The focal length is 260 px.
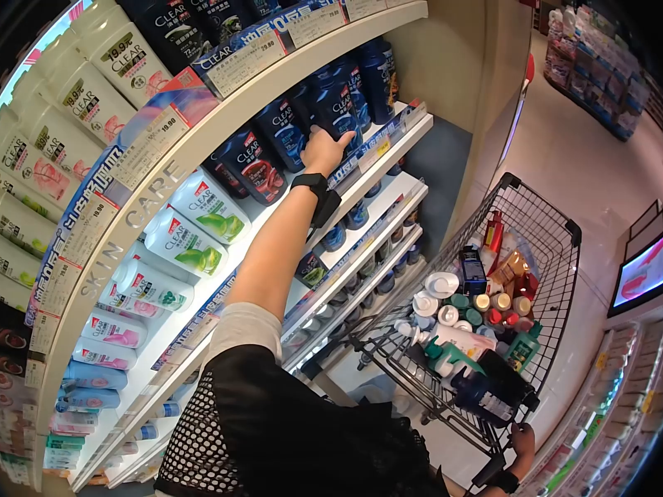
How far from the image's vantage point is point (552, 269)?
2.246ft

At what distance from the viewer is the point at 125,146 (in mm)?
175

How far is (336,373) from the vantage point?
4.514 ft

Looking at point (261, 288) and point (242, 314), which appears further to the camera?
point (261, 288)

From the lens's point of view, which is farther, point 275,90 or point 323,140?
point 323,140

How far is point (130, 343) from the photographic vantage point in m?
0.45

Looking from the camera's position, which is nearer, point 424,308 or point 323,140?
point 323,140

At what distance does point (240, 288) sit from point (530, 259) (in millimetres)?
1037

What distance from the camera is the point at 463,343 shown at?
0.58 m

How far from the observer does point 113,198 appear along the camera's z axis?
191 millimetres

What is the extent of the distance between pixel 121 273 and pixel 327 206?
402 millimetres

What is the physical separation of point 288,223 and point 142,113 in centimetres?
22.5

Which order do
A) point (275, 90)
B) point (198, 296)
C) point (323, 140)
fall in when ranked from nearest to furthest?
point (275, 90) → point (323, 140) → point (198, 296)

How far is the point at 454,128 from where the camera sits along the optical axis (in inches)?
22.15

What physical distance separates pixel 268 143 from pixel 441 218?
2.465 feet

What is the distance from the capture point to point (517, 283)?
2.160 ft

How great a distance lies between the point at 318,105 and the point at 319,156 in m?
0.10

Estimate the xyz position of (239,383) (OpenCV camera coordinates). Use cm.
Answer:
(-7.7, 11.6, 18.5)

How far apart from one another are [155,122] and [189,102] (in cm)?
4.1

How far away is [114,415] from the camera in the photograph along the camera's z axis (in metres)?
0.42

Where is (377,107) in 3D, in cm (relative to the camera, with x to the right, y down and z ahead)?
(11.2, -32.9, 52.5)

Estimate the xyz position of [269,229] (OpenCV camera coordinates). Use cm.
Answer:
(-7.8, -2.4, 31.4)

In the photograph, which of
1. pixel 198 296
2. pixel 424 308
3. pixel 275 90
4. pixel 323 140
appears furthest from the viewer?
pixel 424 308
